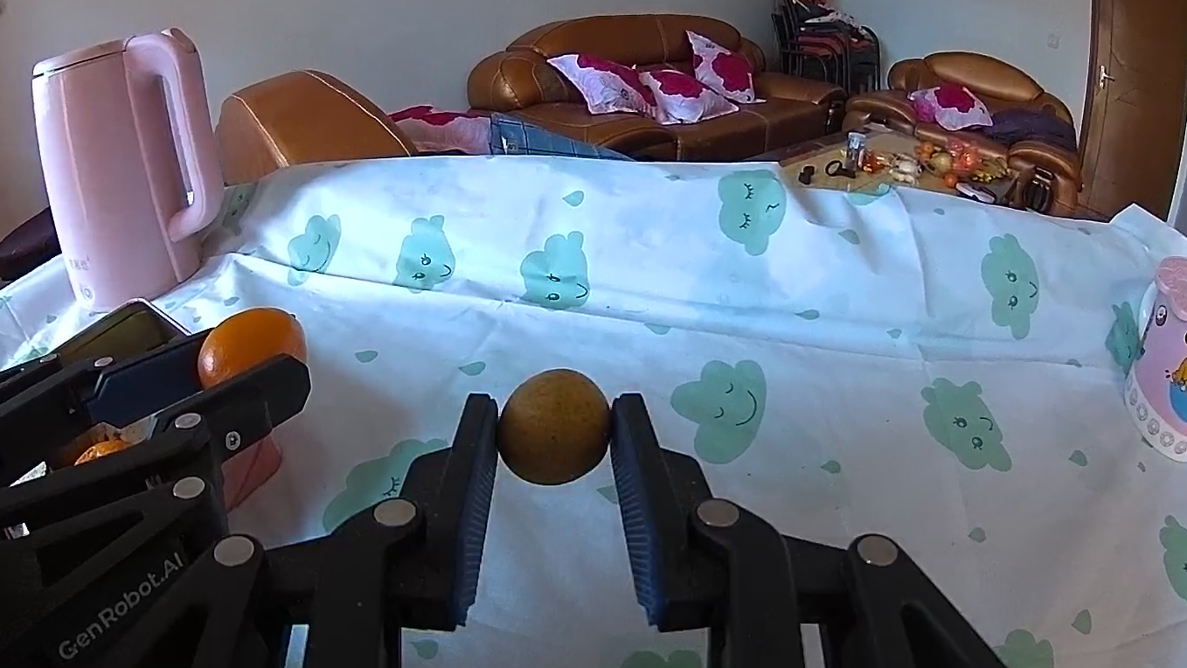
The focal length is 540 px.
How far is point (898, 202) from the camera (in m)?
0.28
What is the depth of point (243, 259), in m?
0.38
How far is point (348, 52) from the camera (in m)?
2.08
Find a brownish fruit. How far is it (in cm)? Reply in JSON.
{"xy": [554, 426], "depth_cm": 11.0}
